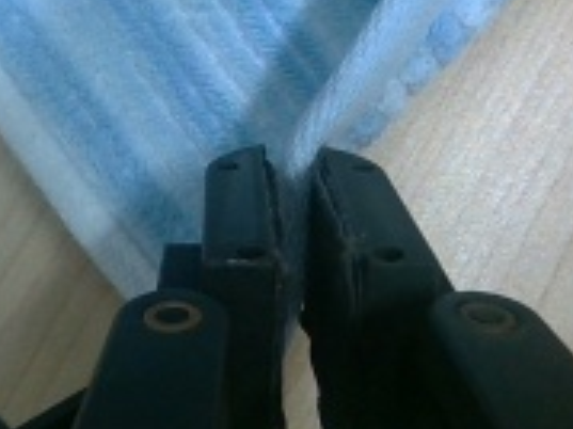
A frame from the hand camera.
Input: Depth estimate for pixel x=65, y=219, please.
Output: 118 millimetres
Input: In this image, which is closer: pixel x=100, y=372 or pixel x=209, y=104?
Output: pixel x=100, y=372
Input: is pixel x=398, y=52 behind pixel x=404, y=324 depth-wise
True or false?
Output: true
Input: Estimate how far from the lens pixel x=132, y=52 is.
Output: 111 millimetres
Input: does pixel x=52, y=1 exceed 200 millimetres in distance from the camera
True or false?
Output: false
